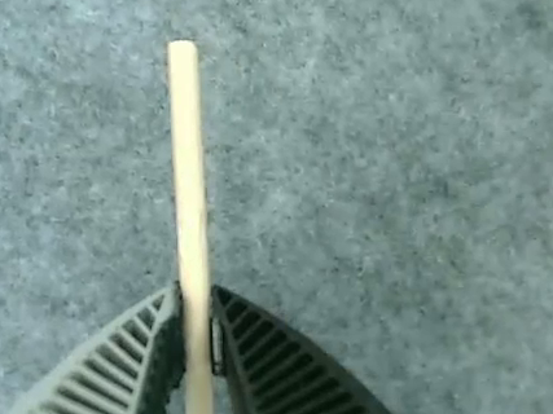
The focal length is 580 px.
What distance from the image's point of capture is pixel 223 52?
0.487ft

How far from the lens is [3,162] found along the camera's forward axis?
134mm

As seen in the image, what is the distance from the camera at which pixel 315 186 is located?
5.77 inches

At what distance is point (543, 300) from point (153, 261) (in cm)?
10.3

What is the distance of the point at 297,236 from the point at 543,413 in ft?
0.26

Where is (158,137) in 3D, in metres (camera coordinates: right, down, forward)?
(-0.029, -0.017, 0.141)

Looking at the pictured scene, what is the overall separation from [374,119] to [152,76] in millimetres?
58

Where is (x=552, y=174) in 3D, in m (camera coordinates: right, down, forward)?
(0.076, -0.009, 0.165)

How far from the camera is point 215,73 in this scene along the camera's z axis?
147mm

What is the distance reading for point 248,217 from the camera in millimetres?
141

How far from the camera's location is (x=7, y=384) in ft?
0.41

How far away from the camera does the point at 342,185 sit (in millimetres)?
148

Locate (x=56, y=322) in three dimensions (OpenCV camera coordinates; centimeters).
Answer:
(-4.9, 2.6, 12.9)

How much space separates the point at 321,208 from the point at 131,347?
61 millimetres

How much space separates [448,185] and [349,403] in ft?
0.27

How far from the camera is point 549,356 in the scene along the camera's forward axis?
0.513 feet

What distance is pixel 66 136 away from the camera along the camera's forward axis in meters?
0.14

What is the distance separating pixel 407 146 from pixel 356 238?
29 millimetres
